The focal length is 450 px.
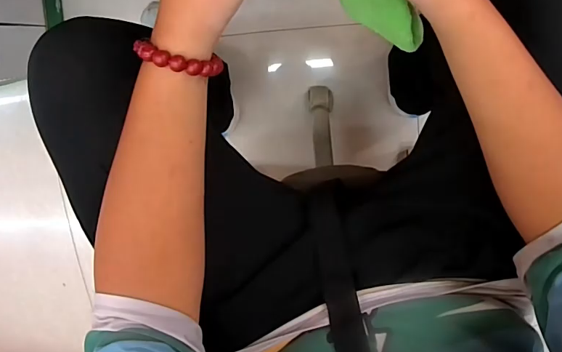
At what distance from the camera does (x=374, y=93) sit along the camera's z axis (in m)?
0.87

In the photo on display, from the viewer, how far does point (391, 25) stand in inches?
13.16

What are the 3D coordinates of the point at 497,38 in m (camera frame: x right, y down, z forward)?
(0.157, -0.098, 0.286)

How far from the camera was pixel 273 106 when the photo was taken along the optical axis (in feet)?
2.94

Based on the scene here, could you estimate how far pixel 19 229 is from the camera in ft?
3.14

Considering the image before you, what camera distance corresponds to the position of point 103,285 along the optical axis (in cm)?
34.1

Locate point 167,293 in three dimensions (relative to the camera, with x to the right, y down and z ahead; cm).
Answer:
(-9.1, 9.5, 34.0)

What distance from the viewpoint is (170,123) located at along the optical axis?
1.010 feet

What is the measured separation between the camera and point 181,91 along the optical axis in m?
0.30

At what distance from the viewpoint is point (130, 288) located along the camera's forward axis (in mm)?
336

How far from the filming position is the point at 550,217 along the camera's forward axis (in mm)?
328

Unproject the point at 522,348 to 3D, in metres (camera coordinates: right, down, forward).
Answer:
(0.235, 0.182, 0.377)
